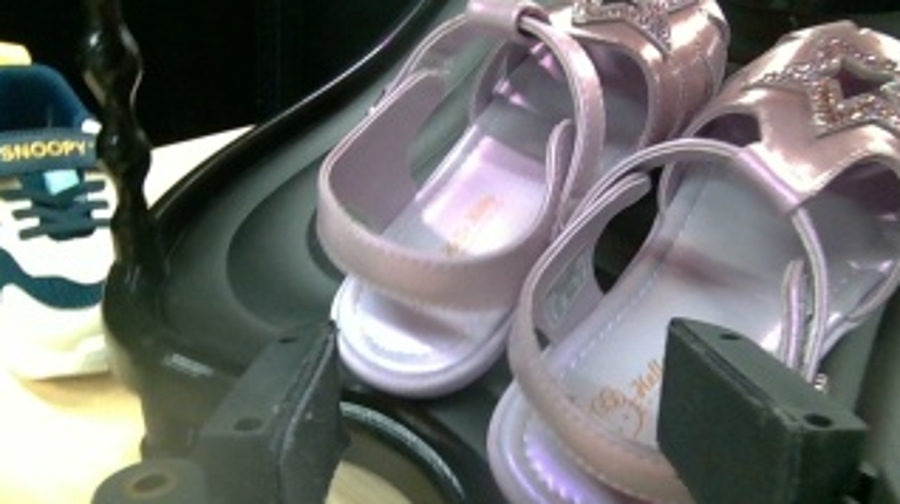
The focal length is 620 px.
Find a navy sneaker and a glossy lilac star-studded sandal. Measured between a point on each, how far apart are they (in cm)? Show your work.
Navy sneaker: at (24, 154), depth ≈ 30.7 cm
Glossy lilac star-studded sandal: at (816, 165), depth ≈ 15.1 cm
Offset across the image ≈ 30.8 cm
Depth offset = 30.7 − 15.1 = 15.6 cm
Total distance = √(offset across the image² + depth offset²) = √(30.8² + 15.6²) = 34.5 cm
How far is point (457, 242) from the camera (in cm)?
18.8
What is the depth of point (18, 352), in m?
0.291
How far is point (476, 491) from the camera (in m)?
0.147
